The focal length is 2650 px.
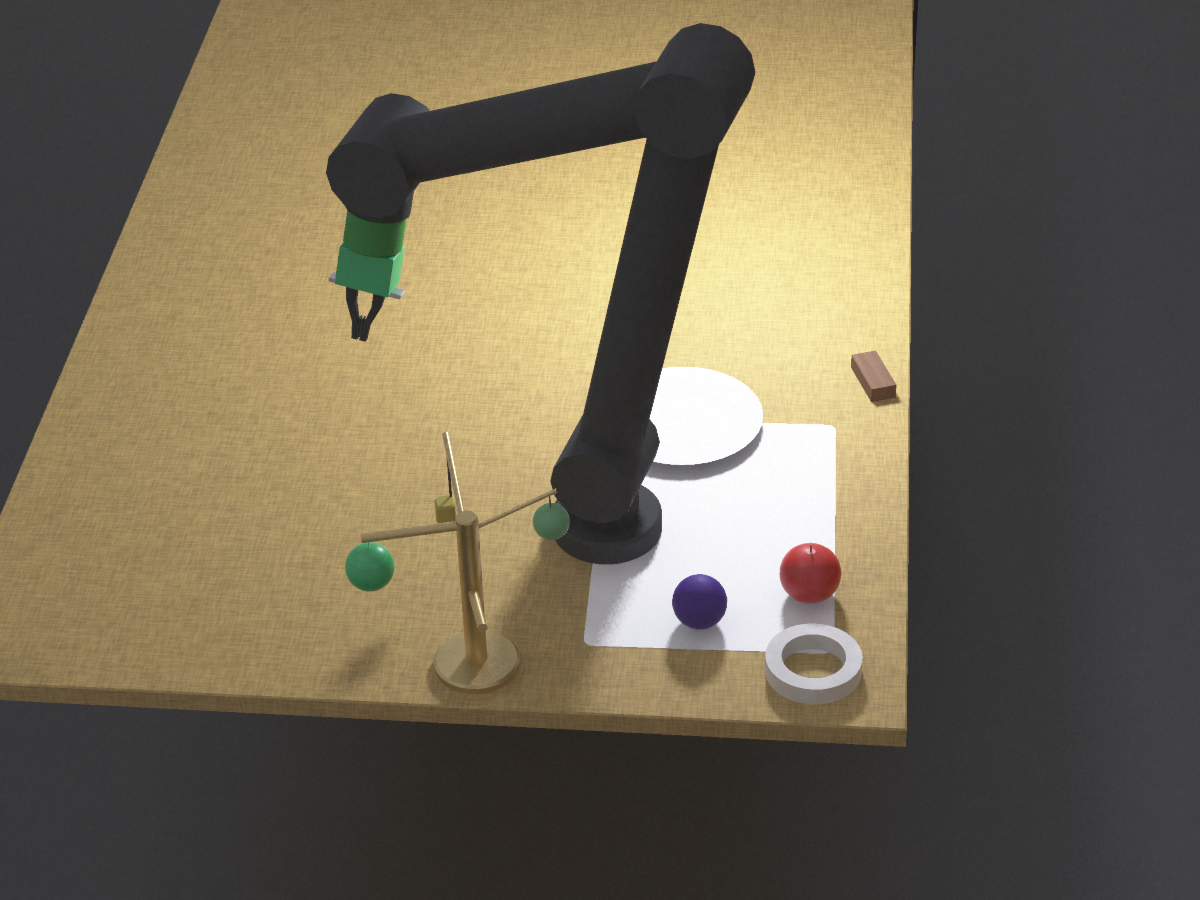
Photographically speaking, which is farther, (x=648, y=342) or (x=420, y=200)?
(x=420, y=200)

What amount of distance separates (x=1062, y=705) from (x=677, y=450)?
3.608 ft

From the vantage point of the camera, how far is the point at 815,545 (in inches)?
126.34

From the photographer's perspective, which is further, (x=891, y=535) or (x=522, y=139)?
(x=891, y=535)

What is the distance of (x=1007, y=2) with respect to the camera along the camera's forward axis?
606.4 cm

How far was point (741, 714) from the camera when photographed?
308.0 centimetres

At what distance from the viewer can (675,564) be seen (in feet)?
10.80

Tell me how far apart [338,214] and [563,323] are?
44.4 cm

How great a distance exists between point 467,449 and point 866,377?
1.787 feet

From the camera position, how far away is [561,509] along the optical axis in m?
3.03

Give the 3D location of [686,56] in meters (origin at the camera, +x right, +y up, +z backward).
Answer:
(0.094, 0.425, -2.861)

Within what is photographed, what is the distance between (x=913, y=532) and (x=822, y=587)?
1.44 metres

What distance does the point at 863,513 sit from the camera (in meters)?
3.36

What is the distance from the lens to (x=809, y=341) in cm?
365.4

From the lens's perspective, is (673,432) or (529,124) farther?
(673,432)

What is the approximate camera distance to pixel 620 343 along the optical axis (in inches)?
122.17

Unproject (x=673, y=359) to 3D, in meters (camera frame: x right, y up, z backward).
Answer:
(0.101, 0.124, -3.628)

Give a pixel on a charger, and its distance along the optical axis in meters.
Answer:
(445,509), 3.197 meters
